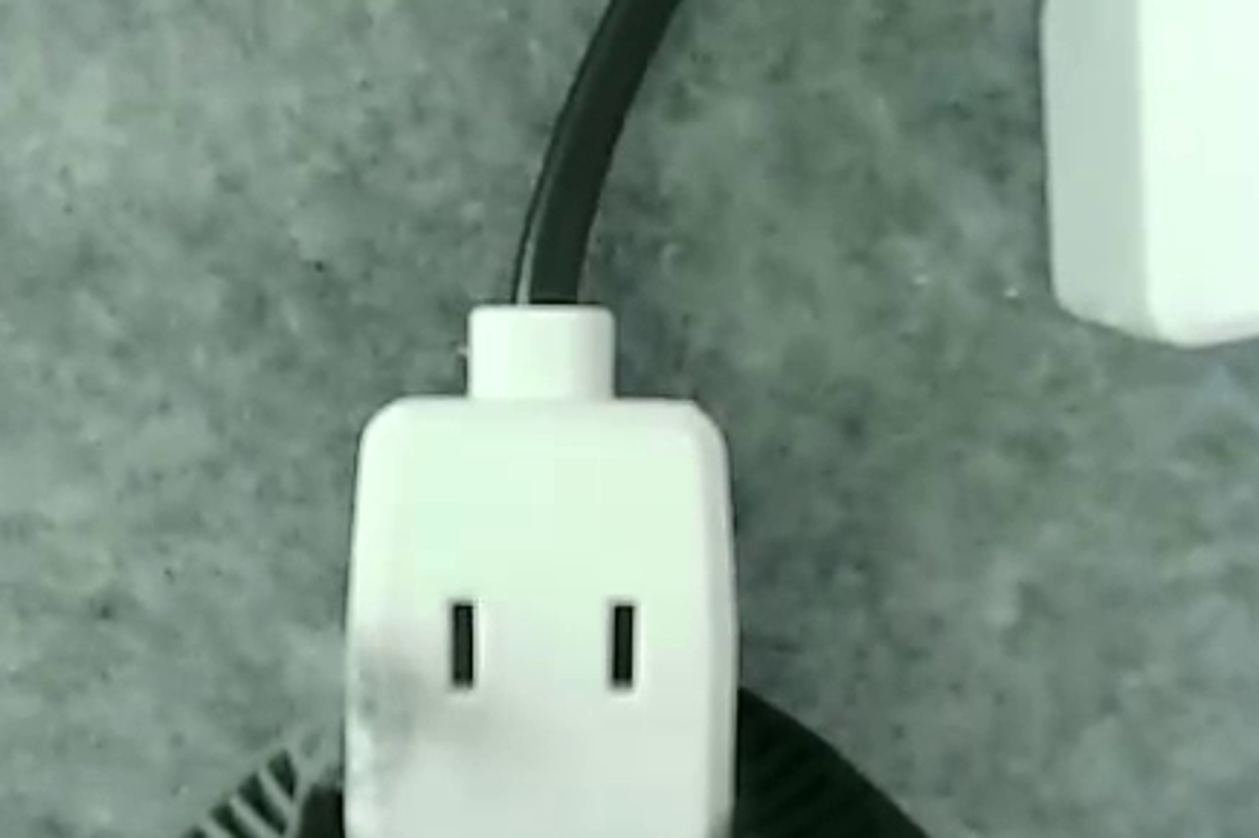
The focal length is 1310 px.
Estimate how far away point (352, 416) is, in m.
0.12
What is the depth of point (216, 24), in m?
0.11
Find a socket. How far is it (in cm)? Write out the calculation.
Position in the image: (541, 563)
Edge pixels: (346, 672), (732, 672)
Size in pixels = 732 - 346 = 386 px
Real size ≈ 2.9 cm
Depth = focal length × real size / size in pixels = 1310 × 2.9 / 386 = 9.8 cm
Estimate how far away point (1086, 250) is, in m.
0.11
